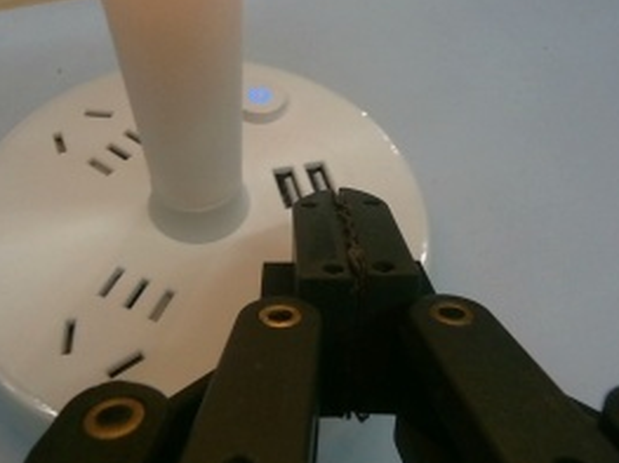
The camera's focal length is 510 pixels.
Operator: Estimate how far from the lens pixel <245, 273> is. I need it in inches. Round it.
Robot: 5
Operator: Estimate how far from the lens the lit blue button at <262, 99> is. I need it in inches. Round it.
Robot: 6
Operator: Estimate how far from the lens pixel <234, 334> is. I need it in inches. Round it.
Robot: 3
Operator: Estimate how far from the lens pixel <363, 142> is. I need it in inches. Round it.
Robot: 6
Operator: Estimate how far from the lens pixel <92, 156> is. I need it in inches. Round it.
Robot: 5
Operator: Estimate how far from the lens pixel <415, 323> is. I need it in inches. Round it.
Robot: 3
